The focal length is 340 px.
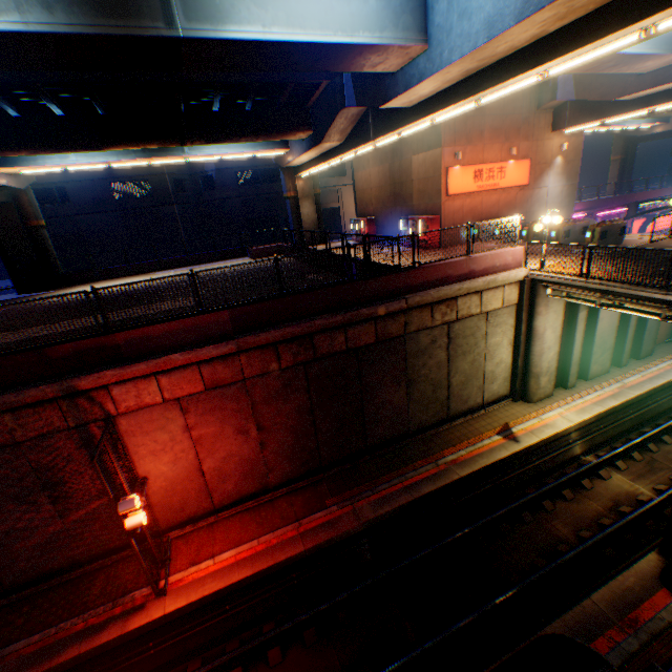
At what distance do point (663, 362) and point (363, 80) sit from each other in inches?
801

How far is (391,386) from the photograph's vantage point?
1326cm

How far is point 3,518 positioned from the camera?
30.8ft

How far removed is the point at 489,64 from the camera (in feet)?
33.1

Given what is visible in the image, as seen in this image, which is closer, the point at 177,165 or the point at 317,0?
the point at 317,0

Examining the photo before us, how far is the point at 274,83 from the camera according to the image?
1658 cm

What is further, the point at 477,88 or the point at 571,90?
the point at 571,90

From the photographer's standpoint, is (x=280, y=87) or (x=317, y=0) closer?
(x=317, y=0)

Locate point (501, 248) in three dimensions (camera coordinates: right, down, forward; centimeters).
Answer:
(670, -355, 1362)

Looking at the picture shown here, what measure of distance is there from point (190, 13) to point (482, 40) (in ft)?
23.9

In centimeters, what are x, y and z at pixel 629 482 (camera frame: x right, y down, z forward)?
(1101, 549, 1260)

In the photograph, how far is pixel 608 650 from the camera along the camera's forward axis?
734 cm

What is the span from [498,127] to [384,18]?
14.7 m

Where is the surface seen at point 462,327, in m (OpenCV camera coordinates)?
(5.17, -0.36, 13.73)

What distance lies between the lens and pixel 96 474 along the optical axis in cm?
998

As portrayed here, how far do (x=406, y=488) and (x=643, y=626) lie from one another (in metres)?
6.35

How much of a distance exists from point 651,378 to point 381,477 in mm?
14628

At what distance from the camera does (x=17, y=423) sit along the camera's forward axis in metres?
8.80

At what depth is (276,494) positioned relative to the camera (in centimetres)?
1251

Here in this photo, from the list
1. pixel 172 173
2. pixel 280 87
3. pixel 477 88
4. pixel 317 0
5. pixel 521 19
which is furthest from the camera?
pixel 172 173

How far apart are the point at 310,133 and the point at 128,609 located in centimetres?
2329

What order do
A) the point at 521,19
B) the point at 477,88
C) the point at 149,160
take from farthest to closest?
1. the point at 149,160
2. the point at 477,88
3. the point at 521,19

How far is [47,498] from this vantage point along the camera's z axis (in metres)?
9.66
